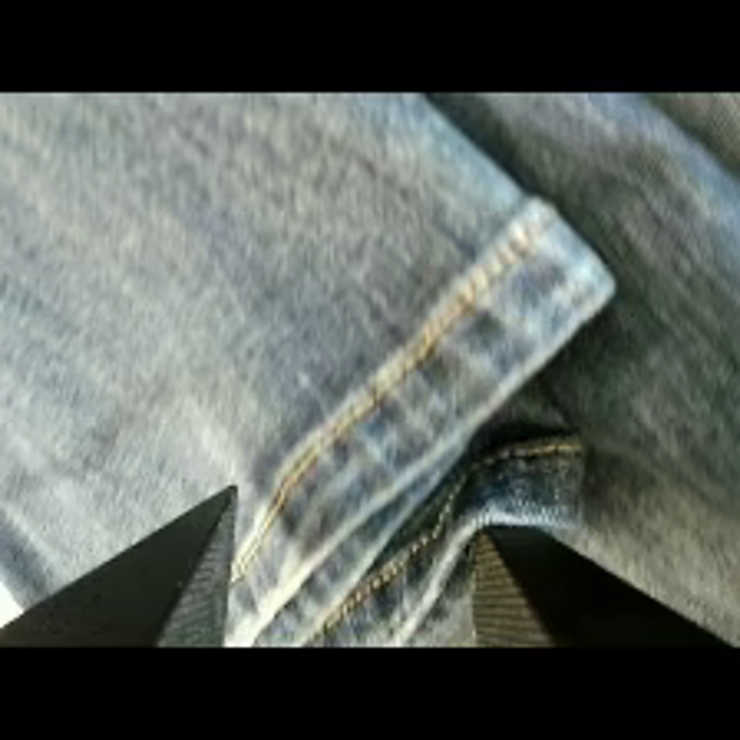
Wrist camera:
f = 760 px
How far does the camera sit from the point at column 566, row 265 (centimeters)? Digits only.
11.3

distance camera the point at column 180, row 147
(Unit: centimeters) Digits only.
14.5

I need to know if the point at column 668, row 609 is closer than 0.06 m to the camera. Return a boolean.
false

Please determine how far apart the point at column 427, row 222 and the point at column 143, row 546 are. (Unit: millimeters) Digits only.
73

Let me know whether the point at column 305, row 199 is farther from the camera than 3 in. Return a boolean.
true

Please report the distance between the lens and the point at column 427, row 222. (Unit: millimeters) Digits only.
123

